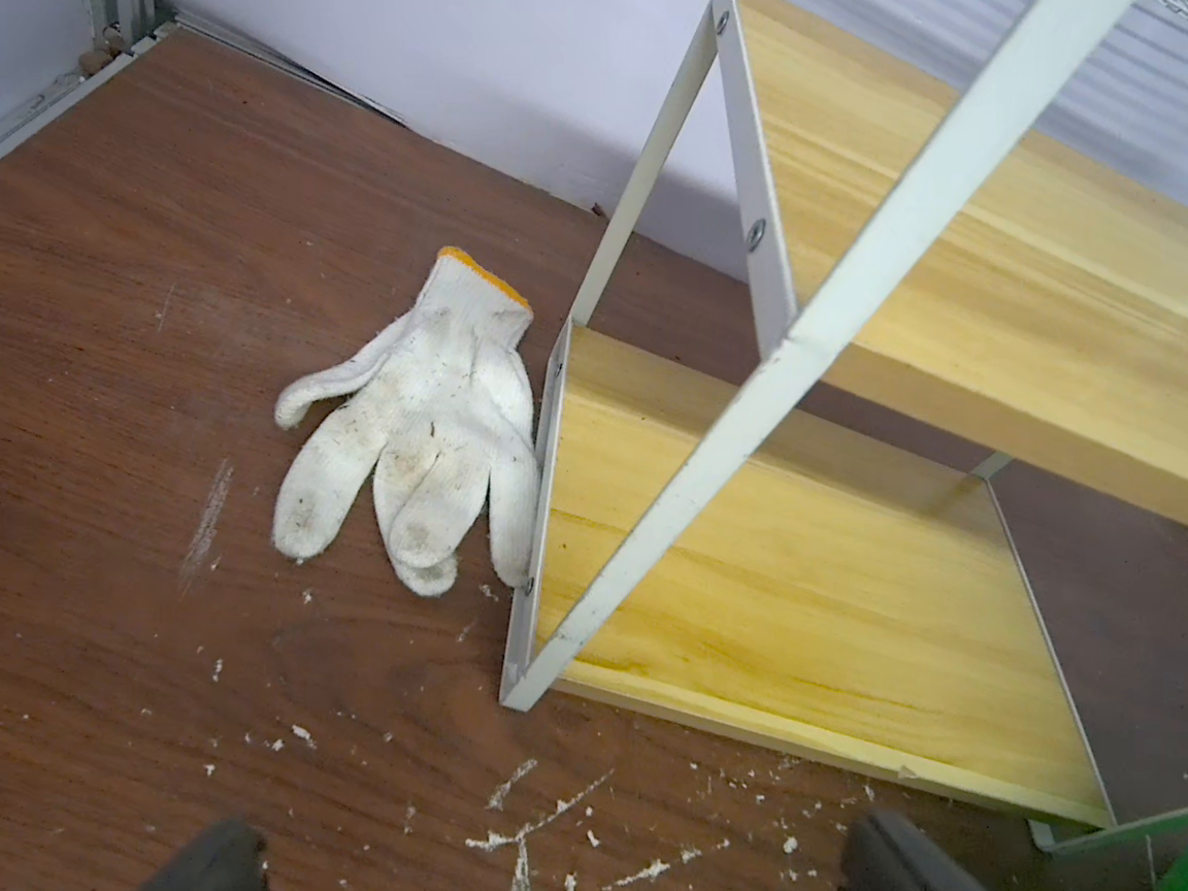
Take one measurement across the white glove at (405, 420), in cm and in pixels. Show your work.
Physical span ≈ 12.8 cm
Endpoints: (275, 418), (531, 423)
Apparent span = √((531 − 275)² + (423 − 418)²) = 256 px
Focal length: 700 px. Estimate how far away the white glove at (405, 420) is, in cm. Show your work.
Depth = focal length × physical span / apparent span = 700 × 12.8 / 256 = 35.0 cm
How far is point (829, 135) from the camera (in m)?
0.202
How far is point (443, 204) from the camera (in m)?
0.475
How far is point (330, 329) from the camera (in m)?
0.373
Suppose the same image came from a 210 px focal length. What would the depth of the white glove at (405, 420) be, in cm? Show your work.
Depth = focal length × physical span / apparent span = 210 × 12.8 / 256 = 10.5 cm
